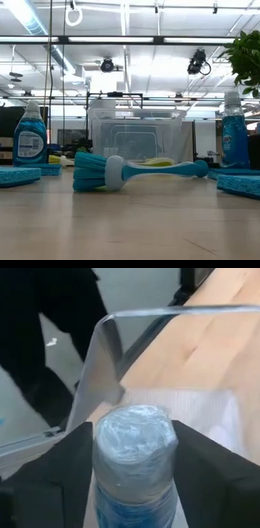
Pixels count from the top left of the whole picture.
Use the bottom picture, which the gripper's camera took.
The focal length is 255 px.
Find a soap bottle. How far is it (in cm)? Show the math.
Pixel: (135, 451)
Edges: (92, 466), (173, 466)
Apparent size = 173 − 92 = 81 px
True size ≈ 2.8 cm
Distance from the camera = focal length × true size / apparent size = 255 × 2.8 / 81 = 8.8 cm
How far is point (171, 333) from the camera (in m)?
0.353
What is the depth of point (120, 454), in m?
0.084
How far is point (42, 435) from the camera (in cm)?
27.7
